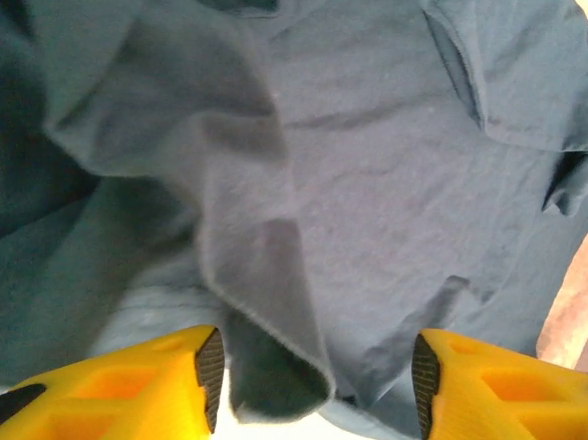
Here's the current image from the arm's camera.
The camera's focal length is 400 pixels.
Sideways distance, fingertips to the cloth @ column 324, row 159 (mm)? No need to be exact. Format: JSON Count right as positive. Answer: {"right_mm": 3}
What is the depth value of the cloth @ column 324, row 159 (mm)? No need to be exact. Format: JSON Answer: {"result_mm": 176}
